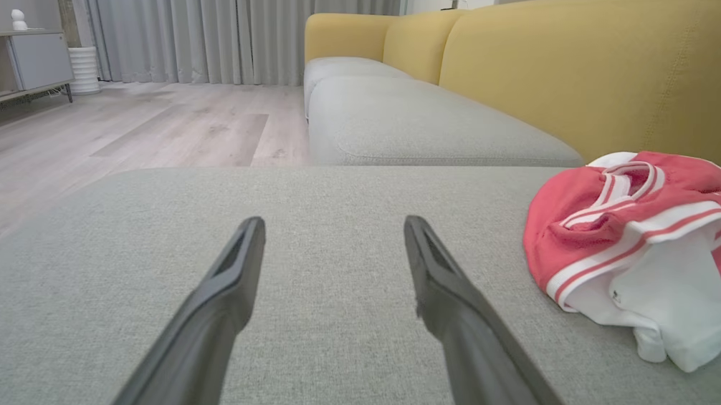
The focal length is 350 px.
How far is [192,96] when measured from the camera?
2.822 m

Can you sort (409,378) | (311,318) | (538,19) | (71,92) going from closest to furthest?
(409,378) → (311,318) → (538,19) → (71,92)

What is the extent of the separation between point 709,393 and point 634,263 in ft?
0.267

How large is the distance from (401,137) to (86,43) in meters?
3.707

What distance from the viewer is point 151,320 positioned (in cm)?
21.0

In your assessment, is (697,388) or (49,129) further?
(49,129)

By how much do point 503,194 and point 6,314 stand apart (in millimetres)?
450

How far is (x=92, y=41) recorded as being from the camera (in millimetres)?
3106

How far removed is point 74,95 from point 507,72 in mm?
3159

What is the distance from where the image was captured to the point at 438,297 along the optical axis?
81mm

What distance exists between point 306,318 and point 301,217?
12.4 cm

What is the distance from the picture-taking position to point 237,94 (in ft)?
9.633

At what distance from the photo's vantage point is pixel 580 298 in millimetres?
242

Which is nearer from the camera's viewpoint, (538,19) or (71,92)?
(538,19)

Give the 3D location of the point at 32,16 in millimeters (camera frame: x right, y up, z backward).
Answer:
(-2400, 1377, -2278)

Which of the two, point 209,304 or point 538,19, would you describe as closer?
point 209,304

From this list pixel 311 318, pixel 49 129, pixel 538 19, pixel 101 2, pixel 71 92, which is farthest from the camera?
pixel 101 2

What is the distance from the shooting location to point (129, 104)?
238.8 centimetres

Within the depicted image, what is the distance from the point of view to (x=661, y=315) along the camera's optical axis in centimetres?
21.7

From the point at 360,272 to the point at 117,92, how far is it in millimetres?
3444

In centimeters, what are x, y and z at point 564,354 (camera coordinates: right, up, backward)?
(12.3, -9.2, -21.7)

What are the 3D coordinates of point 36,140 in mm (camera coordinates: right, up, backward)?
(-1641, 316, -1606)

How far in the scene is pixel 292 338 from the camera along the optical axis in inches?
8.19
